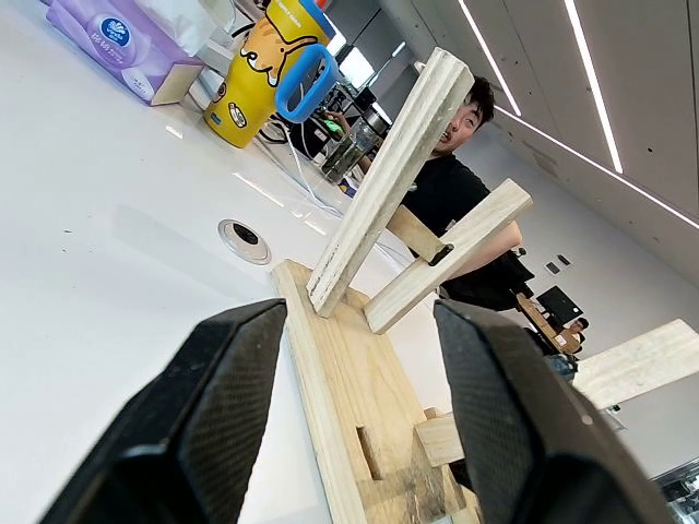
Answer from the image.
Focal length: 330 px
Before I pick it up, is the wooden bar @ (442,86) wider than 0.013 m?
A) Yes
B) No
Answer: A) Yes
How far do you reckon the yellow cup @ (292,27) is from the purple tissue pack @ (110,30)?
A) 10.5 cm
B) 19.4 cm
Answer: B) 19.4 cm
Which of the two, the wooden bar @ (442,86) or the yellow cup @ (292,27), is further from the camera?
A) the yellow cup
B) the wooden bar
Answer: A) the yellow cup
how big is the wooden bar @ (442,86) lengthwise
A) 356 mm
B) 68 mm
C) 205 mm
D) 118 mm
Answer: C) 205 mm
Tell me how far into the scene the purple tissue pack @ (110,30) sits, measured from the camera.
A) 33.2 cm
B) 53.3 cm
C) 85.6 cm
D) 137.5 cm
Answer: A) 33.2 cm
